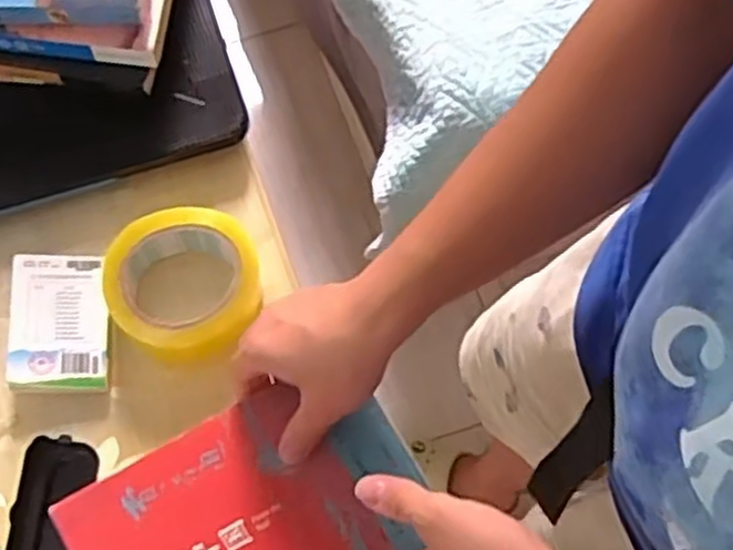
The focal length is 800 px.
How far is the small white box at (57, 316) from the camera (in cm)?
59.4
